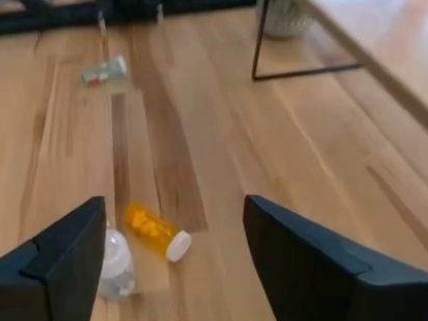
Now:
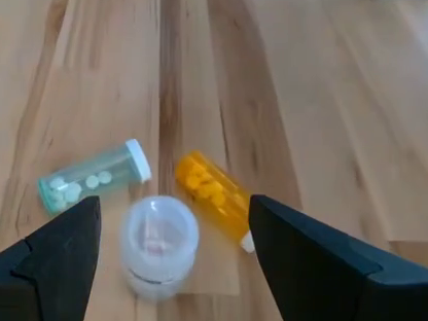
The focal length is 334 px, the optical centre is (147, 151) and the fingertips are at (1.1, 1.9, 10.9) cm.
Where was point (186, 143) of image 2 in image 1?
[132, 198]
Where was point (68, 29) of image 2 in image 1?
[49, 130]
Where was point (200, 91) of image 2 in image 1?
[140, 162]
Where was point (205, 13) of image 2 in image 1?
[142, 107]
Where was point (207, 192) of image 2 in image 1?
[146, 229]
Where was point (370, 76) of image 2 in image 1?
[253, 137]
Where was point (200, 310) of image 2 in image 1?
[146, 304]
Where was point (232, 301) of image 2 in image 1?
[165, 296]
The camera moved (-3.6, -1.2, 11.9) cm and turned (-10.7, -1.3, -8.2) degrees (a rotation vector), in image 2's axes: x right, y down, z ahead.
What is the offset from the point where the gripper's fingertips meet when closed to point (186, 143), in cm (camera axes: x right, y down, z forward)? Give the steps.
Same point in image 1: (132, 198)
Lens distortion: small
Without the rotation = (132, 198) rotated by (10.7, 1.3, 8.2) degrees = (138, 133)
Parallax in x = 138 - 186 = -48 px
Pixels from centre = 138 - 147 = -9 px
Depth = (focal length * move right - pixels from centre * move ahead) / parallax = (334 * (-3.6) - (-9) * 11.9) / (-48) = (-1202.4 - (-107.1)) / (-48) = -1095.3 / (-48) = 22.8 cm
Right of the camera = (x - centre x) * depth / focal length = (186 - 147) * 22.8 / 334 = 2.7 cm
Down from the camera = (y - centre y) * depth / focal length = (143 - 151) * 22.8 / 334 = -0.5 cm
Offset = (right, down, depth) - fingertips = (2.7, -0.5, 22.8) - (1.1, 1.9, 10.9) = (1.6, -2.4, 11.9) cm
Would the fingertips close on that exact spot? no
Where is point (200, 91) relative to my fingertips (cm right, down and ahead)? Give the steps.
Same point in image 1: (140, 162)
Lens distortion: small
Without the rotation = (140, 162) rotated by (10.7, 1.3, 8.2) degrees = (151, 99)
Parallax in x = 151 - 200 = -49 px
Pixels from centre = 151 - 147 = 4 px
Depth = (focal length * move right - pixels from centre * move ahead) / parallax = (334 * (-3.6) - 4 * 11.9) / (-49) = (-1202.4 - 47.6) / (-49) = -1250 / (-49) = 25.5 cm
Right of the camera = (x - centre x) * depth / focal length = (200 - 147) * 25.5 / 334 = 4.0 cm
Down from the camera = (y - centre y) * depth / focal length = (91 - 151) * 25.5 / 334 = -4.6 cm
Offset = (right, down, depth) - fingertips = (4.0, -4.6, 25.5) - (1.1, 1.9, 10.9) = (2.9, -6.5, 14.6) cm
Would the fingertips close on that exact spot? no
